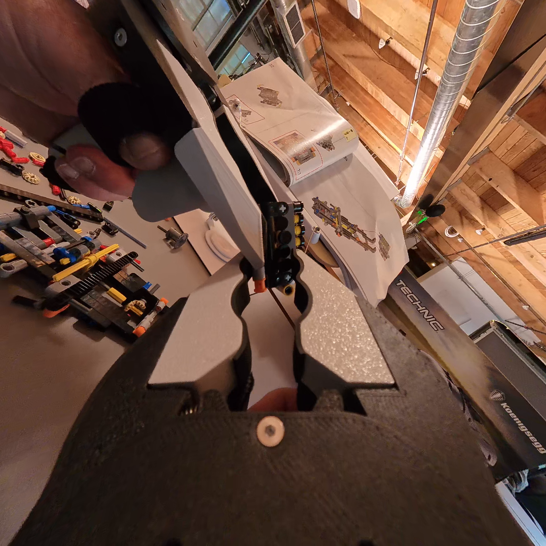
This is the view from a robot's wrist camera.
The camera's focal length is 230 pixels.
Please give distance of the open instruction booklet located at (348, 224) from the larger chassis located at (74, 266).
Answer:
367 millimetres
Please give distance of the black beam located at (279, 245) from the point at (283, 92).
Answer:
438 millimetres
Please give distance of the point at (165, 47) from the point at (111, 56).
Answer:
23 millimetres
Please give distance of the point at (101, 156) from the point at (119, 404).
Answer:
131 millimetres
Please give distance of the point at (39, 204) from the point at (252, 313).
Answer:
303 millimetres
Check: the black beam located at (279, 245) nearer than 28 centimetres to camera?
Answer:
yes
